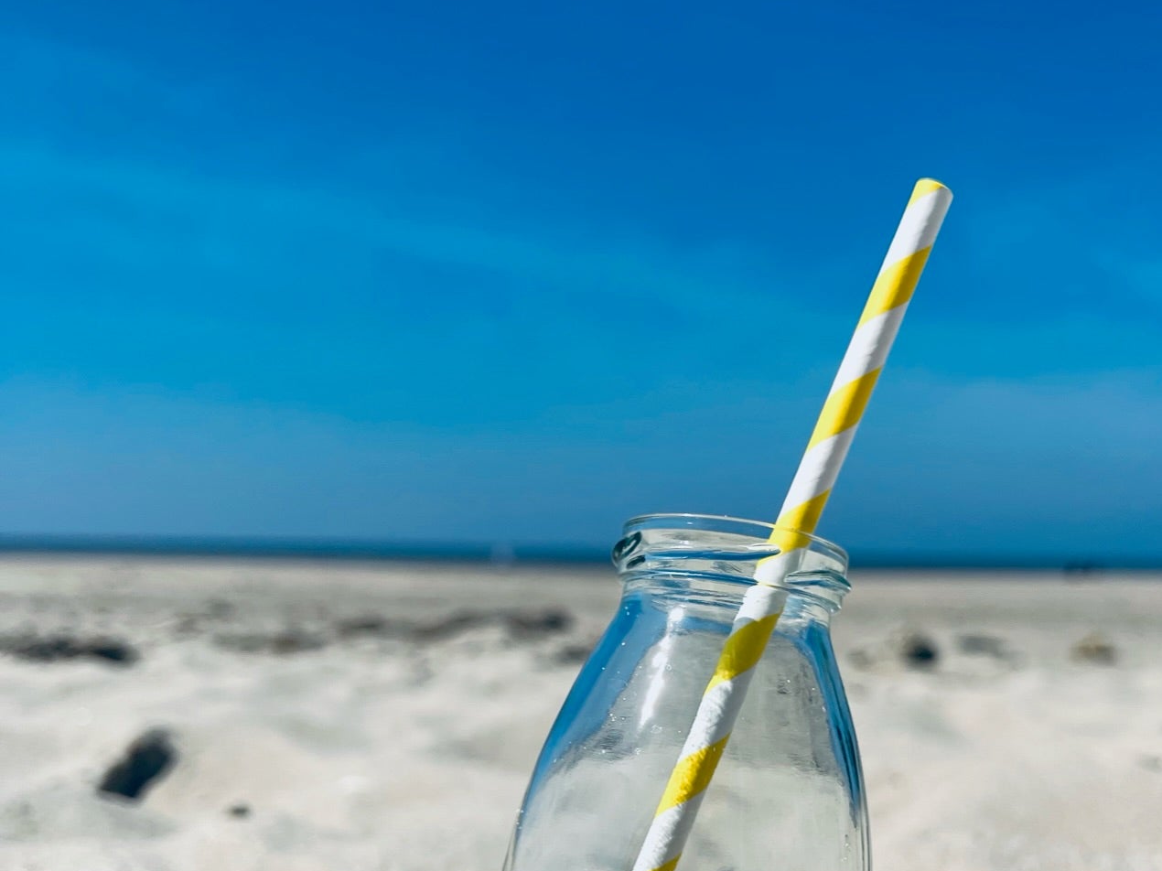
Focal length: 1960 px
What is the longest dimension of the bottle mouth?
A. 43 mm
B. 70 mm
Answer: A
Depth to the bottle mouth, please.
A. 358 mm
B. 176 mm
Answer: A
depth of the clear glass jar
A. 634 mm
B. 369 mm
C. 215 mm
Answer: B
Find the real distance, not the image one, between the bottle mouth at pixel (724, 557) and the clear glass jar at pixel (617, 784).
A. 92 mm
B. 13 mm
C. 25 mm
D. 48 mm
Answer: D
